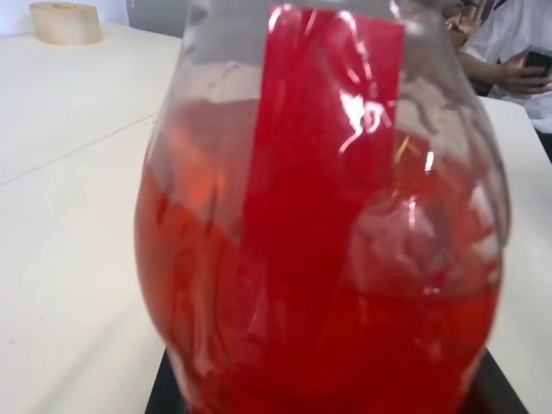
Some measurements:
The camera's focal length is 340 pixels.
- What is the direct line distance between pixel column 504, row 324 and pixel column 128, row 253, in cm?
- 21.3 centimetres.
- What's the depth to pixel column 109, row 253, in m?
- 0.190 metres.
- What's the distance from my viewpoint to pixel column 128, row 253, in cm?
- 19.1 centimetres.
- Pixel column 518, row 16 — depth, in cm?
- 98.4 centimetres.
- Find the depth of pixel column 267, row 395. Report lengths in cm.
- 8.2 centimetres.
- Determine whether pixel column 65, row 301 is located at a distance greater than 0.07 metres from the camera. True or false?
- True.
